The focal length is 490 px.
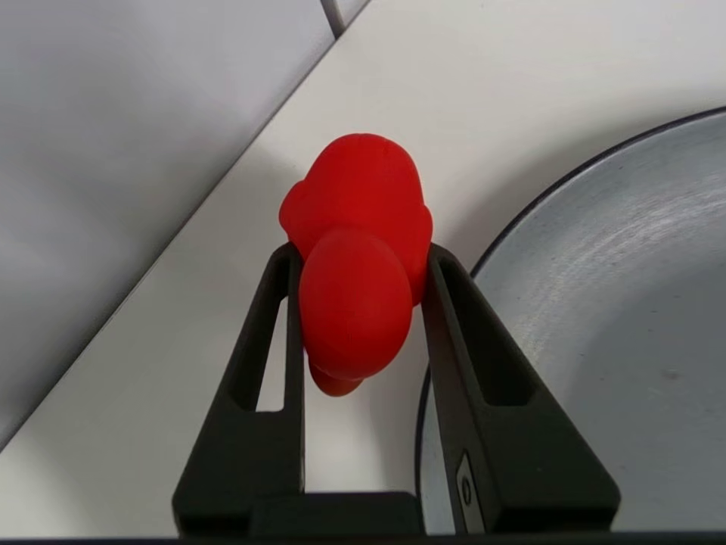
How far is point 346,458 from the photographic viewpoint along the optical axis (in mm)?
188

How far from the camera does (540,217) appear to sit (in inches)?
6.55

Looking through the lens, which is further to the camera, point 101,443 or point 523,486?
point 101,443

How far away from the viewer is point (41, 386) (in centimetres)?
22.0

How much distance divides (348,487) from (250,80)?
167 millimetres

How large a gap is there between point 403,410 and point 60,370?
165mm

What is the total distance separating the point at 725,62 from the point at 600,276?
9.4cm

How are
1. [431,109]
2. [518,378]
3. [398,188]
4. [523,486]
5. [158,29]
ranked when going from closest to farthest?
1. [523,486]
2. [518,378]
3. [398,188]
4. [158,29]
5. [431,109]

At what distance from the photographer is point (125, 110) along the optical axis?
6.42 inches

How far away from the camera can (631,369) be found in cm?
16.8

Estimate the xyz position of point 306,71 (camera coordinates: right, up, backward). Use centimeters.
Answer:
(-2.6, 9.2, -22.2)

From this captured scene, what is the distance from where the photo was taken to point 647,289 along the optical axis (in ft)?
0.555

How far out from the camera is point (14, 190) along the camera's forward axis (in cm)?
15.0

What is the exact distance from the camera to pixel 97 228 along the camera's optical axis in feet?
0.614

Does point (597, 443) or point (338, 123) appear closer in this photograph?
point (597, 443)

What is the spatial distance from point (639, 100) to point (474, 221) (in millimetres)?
74

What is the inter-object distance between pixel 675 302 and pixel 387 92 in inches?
5.23

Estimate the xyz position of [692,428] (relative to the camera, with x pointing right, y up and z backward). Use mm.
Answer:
(106, -50, -163)

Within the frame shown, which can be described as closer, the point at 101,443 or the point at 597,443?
the point at 597,443

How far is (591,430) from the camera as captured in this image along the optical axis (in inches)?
6.55

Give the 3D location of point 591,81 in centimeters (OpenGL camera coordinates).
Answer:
(8.7, 7.3, -19.3)

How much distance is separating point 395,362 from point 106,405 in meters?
0.132

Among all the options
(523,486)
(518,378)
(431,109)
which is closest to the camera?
(523,486)
